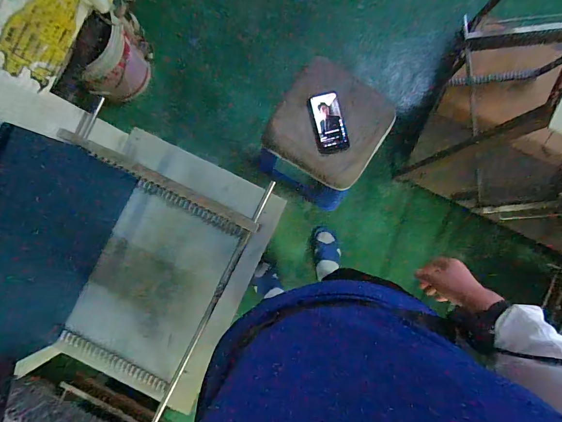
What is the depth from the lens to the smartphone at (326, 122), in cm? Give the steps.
Edge pixels: (321, 93), (335, 152)
Actual span across the line of sight: about 16.7 cm
Span in pixels = sqrt((335 - 321)^2 + (152 - 93)^2) = 61 px
Focal length: about 330 px
Distance from the camera = focal length * actual span / span in pixels = 330 * 16.7 / 61 = 90.3 cm
